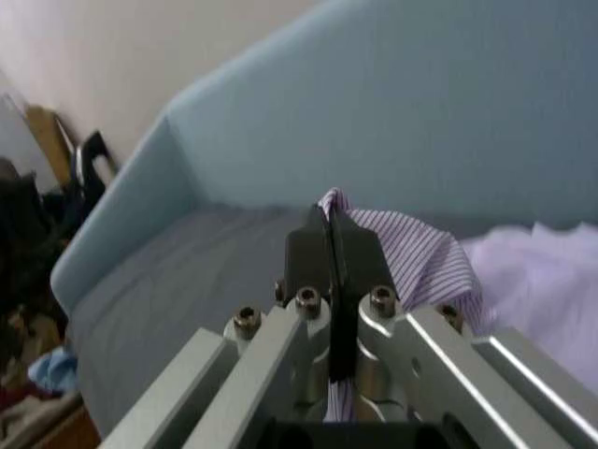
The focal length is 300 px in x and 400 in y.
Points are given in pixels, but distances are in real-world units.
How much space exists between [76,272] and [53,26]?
1576 mm

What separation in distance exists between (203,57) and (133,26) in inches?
18.77

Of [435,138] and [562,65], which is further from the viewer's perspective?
[435,138]

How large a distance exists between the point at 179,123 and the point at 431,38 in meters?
0.991

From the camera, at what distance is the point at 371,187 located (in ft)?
2.300

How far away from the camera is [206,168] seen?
1.209 meters

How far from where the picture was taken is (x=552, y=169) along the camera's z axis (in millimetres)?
464

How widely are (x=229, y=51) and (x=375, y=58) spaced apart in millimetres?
619

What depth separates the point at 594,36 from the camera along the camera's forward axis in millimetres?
386

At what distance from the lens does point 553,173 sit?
0.464m

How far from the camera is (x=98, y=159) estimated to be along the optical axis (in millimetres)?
2574

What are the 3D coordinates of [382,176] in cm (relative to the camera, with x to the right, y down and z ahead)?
(19.3, -8.1, 67.0)

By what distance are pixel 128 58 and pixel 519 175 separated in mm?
1663

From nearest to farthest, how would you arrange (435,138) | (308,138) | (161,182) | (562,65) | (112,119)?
(562,65) < (435,138) < (308,138) < (161,182) < (112,119)

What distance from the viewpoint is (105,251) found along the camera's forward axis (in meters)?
1.150

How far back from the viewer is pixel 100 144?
239.8cm

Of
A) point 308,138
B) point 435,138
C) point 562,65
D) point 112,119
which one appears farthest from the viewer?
point 112,119

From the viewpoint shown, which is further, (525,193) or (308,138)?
(308,138)

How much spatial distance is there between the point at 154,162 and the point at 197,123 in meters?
0.293

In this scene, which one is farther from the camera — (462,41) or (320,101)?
(320,101)

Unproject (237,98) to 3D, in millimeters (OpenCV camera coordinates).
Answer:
(-175, -286, 912)

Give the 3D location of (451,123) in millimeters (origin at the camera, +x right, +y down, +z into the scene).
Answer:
(279, -137, 537)

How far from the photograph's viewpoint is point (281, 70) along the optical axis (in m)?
0.753
